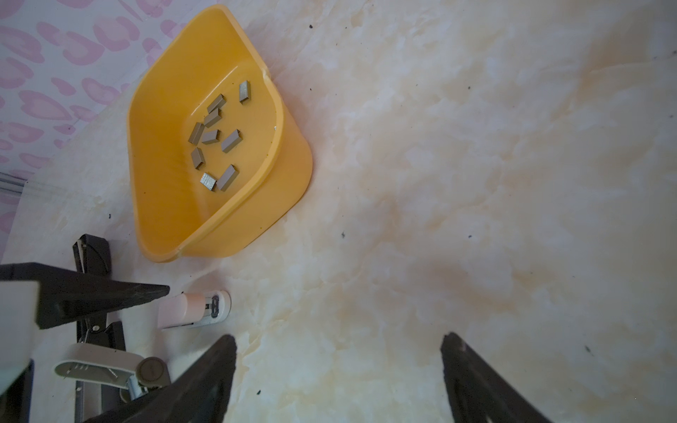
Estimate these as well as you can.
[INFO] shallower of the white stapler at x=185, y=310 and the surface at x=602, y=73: The surface at x=602, y=73.
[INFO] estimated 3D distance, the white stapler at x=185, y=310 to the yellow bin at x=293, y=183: 12.7 cm.
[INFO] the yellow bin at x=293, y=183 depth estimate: 19.1 cm.
